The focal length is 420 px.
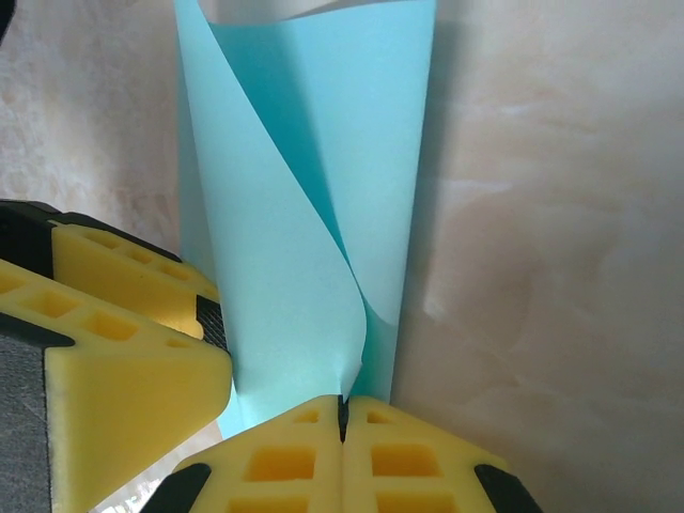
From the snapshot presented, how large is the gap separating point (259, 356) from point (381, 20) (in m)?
0.080

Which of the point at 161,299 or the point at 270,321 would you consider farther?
the point at 161,299

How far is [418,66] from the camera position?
0.074 m

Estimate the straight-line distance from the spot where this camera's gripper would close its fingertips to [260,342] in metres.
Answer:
0.029

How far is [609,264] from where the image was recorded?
0.062m

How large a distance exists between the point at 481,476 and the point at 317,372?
1.84 inches

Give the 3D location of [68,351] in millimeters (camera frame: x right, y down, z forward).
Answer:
(-47, 15, 72)

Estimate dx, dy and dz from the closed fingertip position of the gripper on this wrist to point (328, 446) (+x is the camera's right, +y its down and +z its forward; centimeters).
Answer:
(-0.3, -0.5, -2.4)

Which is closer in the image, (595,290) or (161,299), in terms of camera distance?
(595,290)

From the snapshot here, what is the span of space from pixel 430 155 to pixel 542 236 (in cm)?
2.5

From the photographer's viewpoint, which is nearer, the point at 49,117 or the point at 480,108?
the point at 480,108

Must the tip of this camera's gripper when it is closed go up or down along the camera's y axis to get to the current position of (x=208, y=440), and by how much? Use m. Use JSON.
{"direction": "down", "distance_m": 0.035}

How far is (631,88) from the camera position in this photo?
5.7 cm

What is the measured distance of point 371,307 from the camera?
9.0 centimetres

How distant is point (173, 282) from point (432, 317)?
0.080m

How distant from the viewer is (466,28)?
0.230 feet

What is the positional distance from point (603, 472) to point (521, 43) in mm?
70

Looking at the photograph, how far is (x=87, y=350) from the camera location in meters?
0.074

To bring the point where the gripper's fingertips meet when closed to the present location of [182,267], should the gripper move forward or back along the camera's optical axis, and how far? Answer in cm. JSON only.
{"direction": "forward", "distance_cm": 4.6}

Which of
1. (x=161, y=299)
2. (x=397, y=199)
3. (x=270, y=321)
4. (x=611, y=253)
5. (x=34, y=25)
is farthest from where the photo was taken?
(x=34, y=25)

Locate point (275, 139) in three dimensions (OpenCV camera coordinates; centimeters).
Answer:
(-1.6, -2.9, 10.2)

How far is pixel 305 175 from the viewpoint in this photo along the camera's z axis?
0.097 meters

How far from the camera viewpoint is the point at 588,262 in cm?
6.4

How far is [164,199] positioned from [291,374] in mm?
87

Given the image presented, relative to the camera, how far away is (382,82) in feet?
0.260

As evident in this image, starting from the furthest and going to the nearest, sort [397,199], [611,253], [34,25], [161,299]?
[34,25], [161,299], [397,199], [611,253]

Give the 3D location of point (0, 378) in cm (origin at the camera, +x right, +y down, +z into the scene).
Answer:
(-5.7, 2.0, 7.0)
